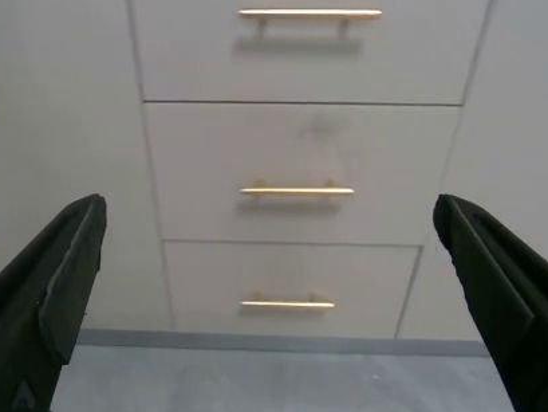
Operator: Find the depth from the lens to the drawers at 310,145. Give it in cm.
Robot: 57.0
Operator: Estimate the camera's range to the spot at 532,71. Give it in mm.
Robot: 527
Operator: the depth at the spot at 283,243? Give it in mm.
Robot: 663
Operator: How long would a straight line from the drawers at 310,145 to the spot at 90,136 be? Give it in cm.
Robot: 28.7
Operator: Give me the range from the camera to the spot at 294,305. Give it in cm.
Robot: 73.8
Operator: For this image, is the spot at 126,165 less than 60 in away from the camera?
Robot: yep
